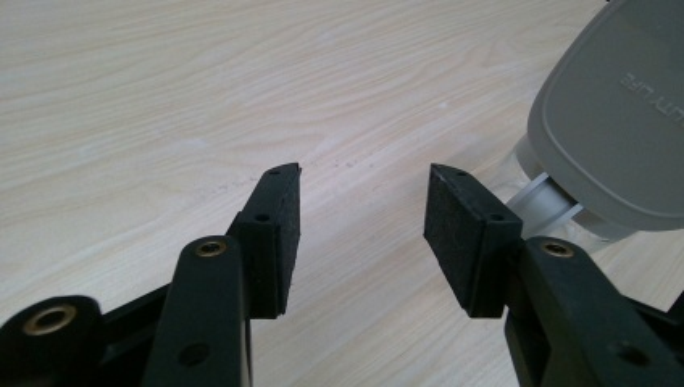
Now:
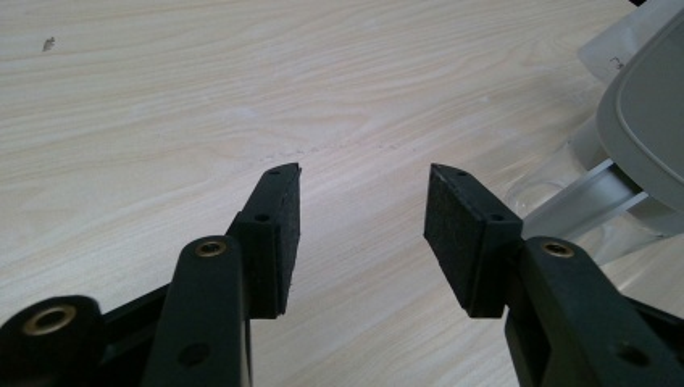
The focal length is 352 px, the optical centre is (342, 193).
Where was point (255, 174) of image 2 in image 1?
[209, 207]
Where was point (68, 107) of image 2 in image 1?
[11, 155]
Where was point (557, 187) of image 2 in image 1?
[508, 197]
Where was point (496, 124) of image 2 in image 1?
[455, 131]
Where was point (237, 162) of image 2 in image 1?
[190, 196]
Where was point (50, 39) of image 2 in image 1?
out of view
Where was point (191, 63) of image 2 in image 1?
[140, 97]
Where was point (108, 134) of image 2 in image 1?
[55, 180]
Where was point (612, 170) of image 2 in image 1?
[549, 182]
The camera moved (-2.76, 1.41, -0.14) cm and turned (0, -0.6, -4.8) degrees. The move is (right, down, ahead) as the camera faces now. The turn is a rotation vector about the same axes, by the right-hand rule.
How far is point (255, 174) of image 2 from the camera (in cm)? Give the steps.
In image 1: (209, 207)
Lens distortion: small
Without the rotation = (209, 207) rotated by (0, 0.6, 4.8) degrees = (212, 196)
Shift in x = 212 - 255 = -43 px
Pixels from centre = 212 - 342 = -130 px
Depth = (focal length * move right - pixels from centre * move ahead) / shift = (352 * (-2.76) - (-130) * (-0.14)) / (-43) = (-971.52 - 18.2) / (-43) = -989.72 / (-43) = 23.0 cm
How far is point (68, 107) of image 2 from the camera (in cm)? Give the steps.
In image 1: (11, 155)
Lens distortion: small
Without the rotation = (11, 155) rotated by (0, 0.6, 4.8) degrees = (22, 128)
Shift in x = 22 - 68 = -46 px
Pixels from centre = 22 - 342 = -320 px
Depth = (focal length * move right - pixels from centre * move ahead) / shift = (352 * (-2.76) - (-320) * (-0.14)) / (-46) = (-971.52 - 44.8) / (-46) = -1016.32 / (-46) = 22.1 cm
